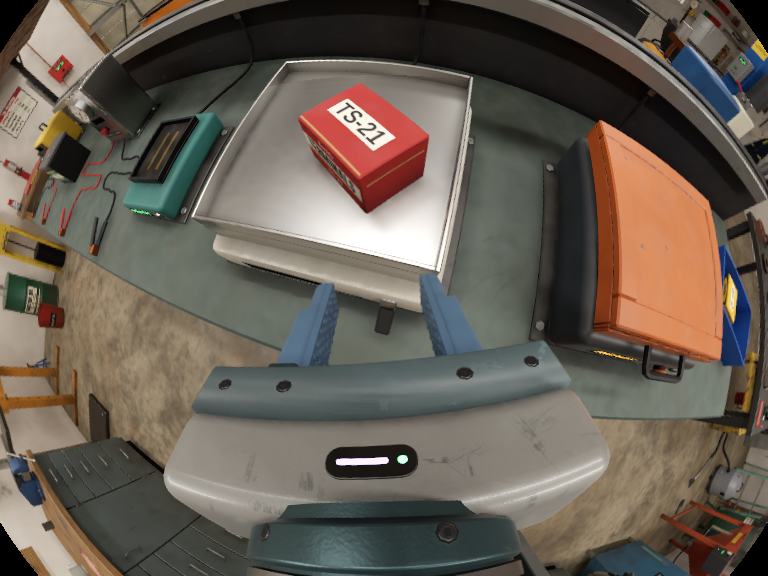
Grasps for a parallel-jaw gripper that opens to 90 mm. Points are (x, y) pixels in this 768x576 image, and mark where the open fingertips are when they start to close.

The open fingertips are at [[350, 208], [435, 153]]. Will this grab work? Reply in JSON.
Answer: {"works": true}

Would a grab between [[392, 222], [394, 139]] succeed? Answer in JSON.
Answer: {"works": false, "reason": "finger_hits_object"}

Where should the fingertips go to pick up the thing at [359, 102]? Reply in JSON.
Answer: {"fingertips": [[339, 198], [429, 146]]}

